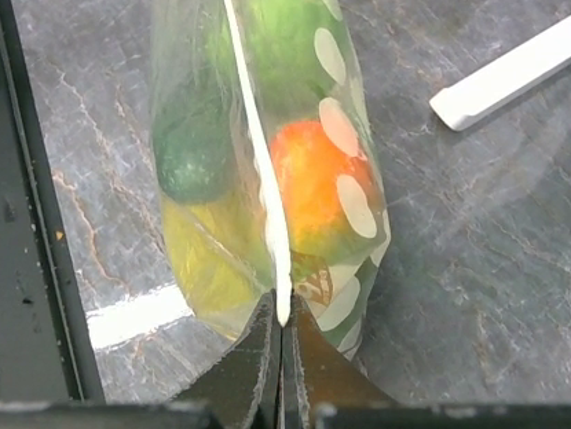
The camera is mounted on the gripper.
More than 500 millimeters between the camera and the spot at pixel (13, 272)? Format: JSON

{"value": false}

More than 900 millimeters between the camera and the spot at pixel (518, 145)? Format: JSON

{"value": false}

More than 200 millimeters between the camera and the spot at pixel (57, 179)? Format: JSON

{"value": true}

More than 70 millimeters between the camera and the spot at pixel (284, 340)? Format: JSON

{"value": true}

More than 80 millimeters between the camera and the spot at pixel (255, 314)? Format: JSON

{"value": true}

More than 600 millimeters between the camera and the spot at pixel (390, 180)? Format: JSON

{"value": false}

